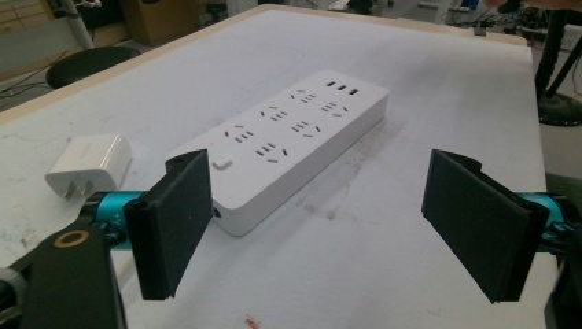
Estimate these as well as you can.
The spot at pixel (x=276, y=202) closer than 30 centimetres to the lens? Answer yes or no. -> yes
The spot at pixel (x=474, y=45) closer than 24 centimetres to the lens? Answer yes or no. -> no
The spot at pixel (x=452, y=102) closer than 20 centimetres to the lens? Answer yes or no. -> no
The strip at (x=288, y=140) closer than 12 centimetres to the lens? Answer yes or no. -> no
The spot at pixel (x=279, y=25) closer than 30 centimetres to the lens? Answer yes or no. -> no
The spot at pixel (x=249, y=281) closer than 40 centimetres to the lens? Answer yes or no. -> yes
